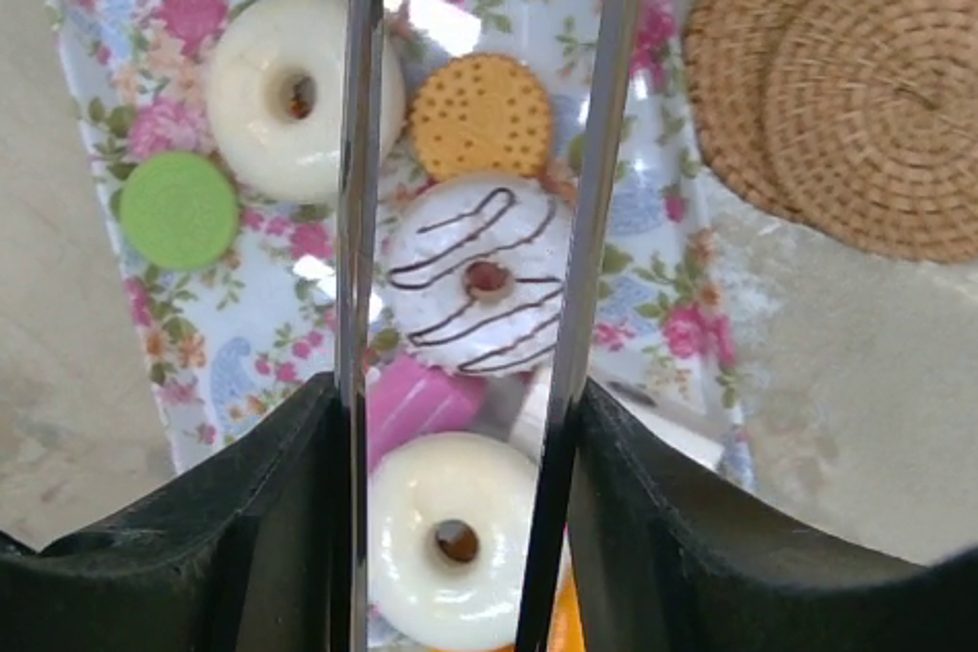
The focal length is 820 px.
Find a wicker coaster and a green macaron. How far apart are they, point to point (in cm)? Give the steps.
Wicker coaster: at (935, 98), depth ≈ 24.7 cm
Green macaron: at (180, 215), depth ≈ 29.9 cm
Offset across the image ≈ 25.1 cm
Depth offset = 29.9 - 24.7 = 5.2 cm
Straight-line distance = √(offset across the image² + depth offset²) = √(25.1² + 5.2²) = 25.6 cm
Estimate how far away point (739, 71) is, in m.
0.261
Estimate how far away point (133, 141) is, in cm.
30.9
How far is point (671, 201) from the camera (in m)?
0.275
